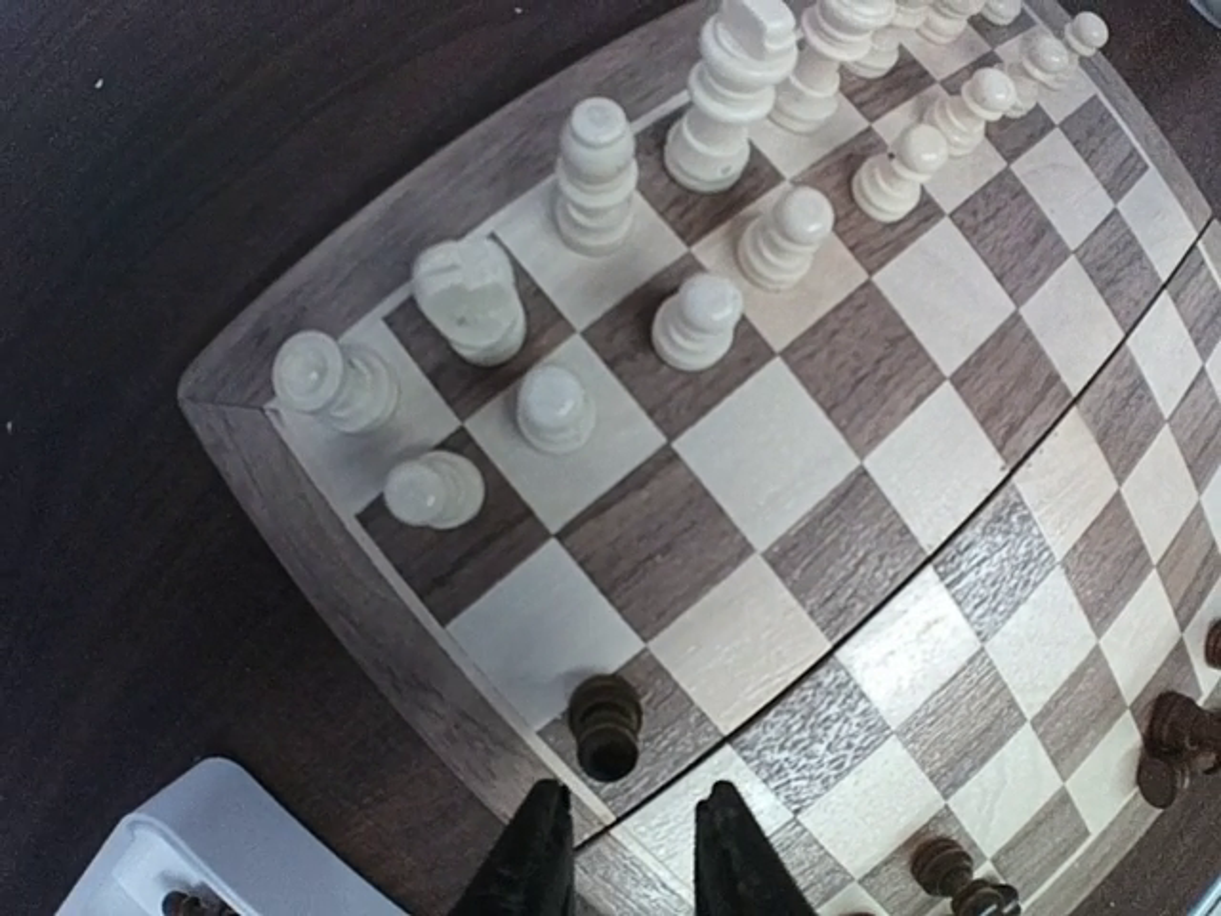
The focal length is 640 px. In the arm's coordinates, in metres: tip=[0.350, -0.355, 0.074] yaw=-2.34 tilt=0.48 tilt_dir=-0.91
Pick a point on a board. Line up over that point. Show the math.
Board: at (815, 539)
Going straight down, the gripper lands at: (630, 779)
Error right in the picture ≈ 0.042 m
Error up in the picture ≈ 0.042 m
Picture right, in the arm's axes = (cos(yaw), sin(yaw)) = (cos(-2.34), sin(-2.34)) = (-0.696, -0.718)
Picture up, in the arm's axes = (-sin(yaw), cos(yaw)) = (0.718, -0.696)
Move = error right · picture right + error up · picture up = 0.042 · (-0.696, -0.718) + 0.042 · (0.718, -0.696) = (0.001, -0.059) m
Target = tip + move = (0.350, -0.355) + (0.001, -0.059) = (0.351, -0.414) m
Length of the move = √(0.001² + (-0.059)²) = 0.059 m
Lined up before the move (within 0.02 m)? 0.059 ≥ 0.02, so no
